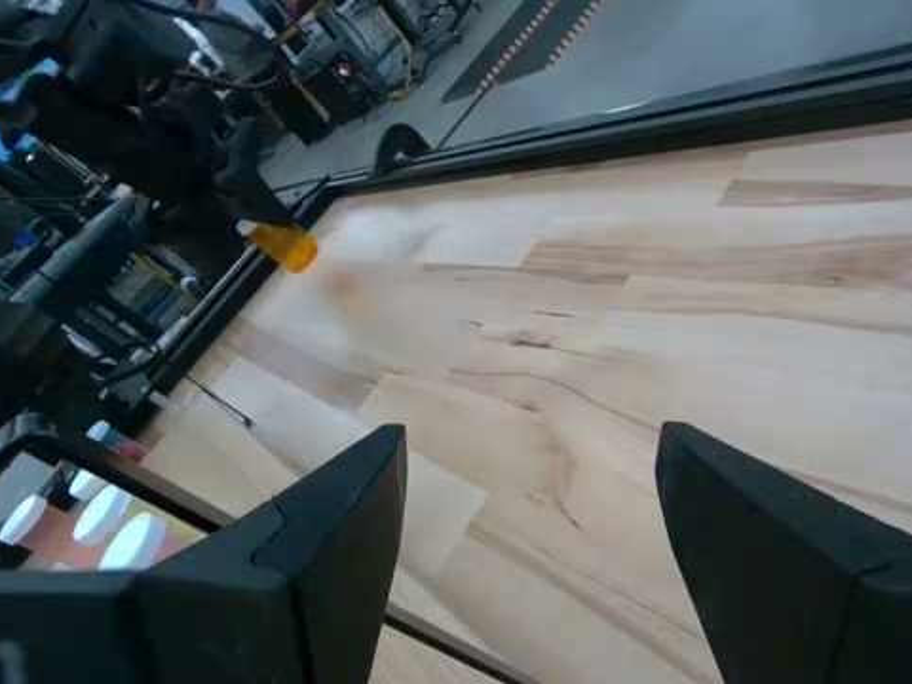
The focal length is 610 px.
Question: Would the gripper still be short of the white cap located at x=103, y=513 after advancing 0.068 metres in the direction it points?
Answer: Yes

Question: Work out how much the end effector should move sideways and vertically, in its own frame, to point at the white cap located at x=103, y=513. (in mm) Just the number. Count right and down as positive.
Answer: (-169, 103)

